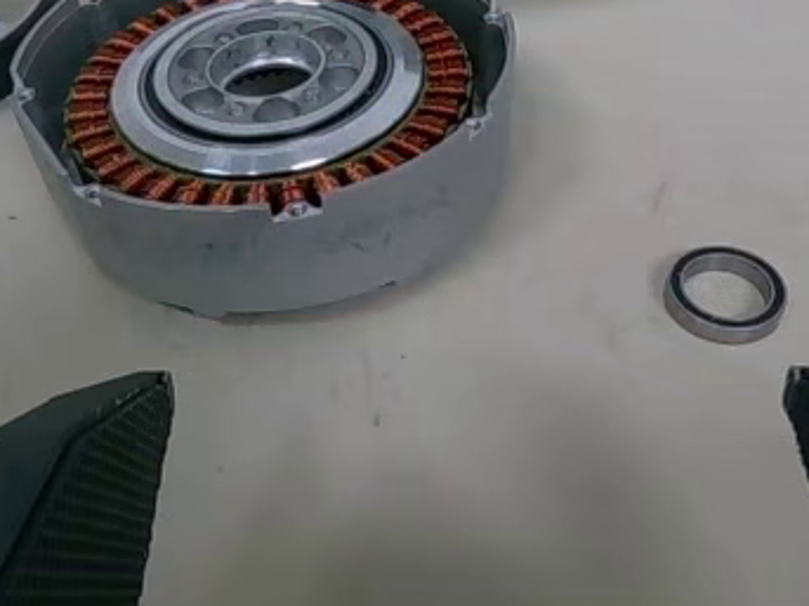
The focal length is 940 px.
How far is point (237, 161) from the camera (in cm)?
16.3
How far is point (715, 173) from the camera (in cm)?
18.0
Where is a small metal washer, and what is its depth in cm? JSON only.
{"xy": [729, 331], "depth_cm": 15.4}
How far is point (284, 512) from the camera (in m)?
0.143
